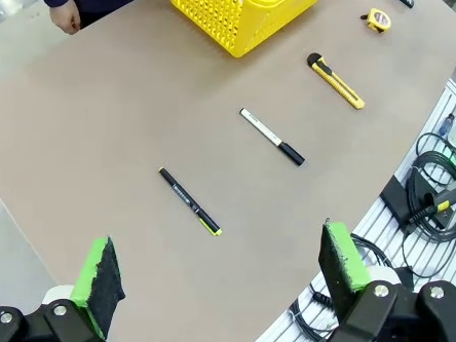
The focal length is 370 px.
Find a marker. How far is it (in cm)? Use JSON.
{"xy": [198, 211], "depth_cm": 54.2}
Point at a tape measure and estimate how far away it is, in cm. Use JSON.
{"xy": [378, 21], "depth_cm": 78.5}
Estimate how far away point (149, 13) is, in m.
0.711
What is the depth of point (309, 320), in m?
0.605
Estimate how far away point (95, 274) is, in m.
0.108
